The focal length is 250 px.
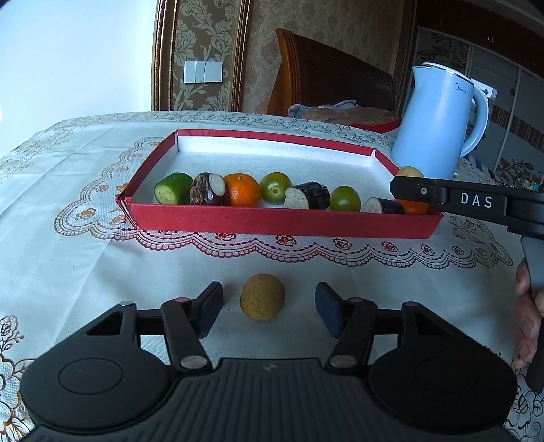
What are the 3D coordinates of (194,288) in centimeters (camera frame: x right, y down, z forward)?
(-5.2, 4.3, 16.9)

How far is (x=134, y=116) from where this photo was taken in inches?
21.26

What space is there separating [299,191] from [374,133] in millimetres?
556

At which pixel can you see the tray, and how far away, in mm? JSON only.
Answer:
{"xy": [279, 223], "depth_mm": 215}

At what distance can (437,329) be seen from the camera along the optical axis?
71 mm

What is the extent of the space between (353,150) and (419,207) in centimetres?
17.0

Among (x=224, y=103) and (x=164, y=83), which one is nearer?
(x=164, y=83)

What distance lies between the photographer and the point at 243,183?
0.744 ft

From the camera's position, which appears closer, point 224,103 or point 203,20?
point 203,20

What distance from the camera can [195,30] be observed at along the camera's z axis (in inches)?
27.87

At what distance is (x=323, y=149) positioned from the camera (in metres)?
0.37

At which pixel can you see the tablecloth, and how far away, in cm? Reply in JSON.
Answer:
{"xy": [68, 245], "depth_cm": 17.6}

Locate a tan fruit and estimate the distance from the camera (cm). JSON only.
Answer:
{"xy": [262, 296], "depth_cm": 14.8}

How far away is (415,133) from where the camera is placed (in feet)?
1.35

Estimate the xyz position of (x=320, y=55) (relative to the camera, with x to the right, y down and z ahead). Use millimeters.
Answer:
(297, -988, 1214)

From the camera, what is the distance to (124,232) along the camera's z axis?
201 mm

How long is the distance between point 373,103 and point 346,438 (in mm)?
2316

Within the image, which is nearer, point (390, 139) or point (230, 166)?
point (230, 166)

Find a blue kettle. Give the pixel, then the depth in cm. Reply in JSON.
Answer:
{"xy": [439, 122], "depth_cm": 37.1}

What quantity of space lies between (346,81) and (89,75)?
1.52 m

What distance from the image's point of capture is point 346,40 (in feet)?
4.63
